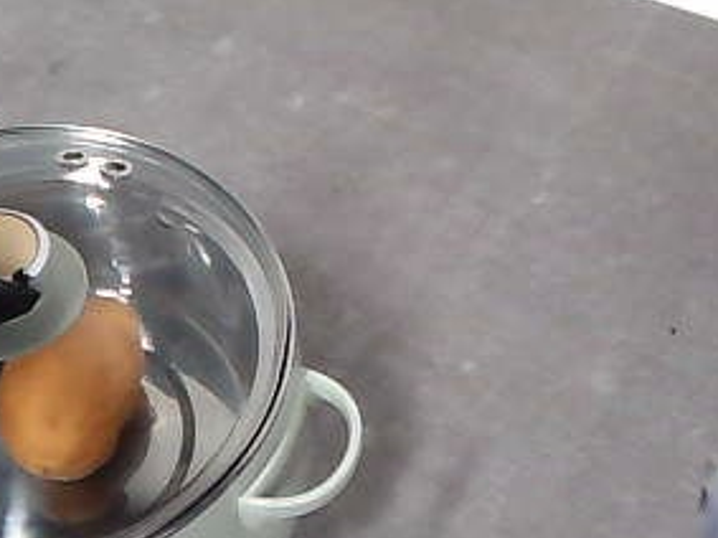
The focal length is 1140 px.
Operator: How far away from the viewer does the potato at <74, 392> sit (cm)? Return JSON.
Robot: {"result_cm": 51.9}
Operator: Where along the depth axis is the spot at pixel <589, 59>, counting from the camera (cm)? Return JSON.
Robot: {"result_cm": 82.8}
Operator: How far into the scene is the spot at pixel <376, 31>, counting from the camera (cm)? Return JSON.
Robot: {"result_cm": 84.3}
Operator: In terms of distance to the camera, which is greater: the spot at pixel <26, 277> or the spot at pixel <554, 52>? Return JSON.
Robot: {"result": "spot at pixel <554, 52>"}
